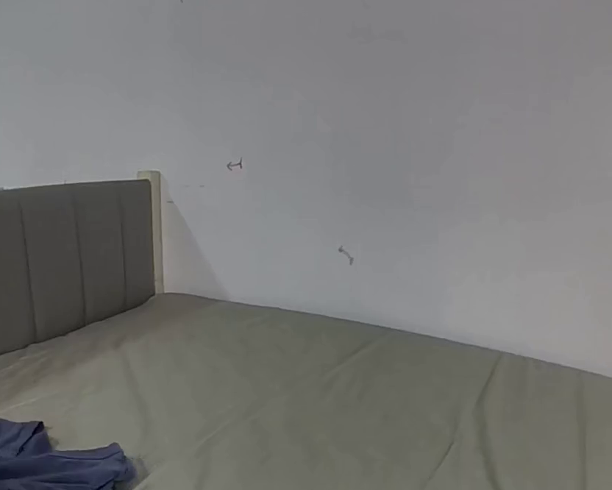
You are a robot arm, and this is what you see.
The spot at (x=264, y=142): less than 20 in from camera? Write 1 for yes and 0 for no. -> 0
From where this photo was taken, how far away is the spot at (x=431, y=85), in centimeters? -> It's about 98.3 cm away.
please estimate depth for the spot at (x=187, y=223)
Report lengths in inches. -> 49.7 in or so.
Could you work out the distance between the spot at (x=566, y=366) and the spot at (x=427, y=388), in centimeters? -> Just about 44.3 cm.
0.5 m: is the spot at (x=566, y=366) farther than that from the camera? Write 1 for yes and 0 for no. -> 1
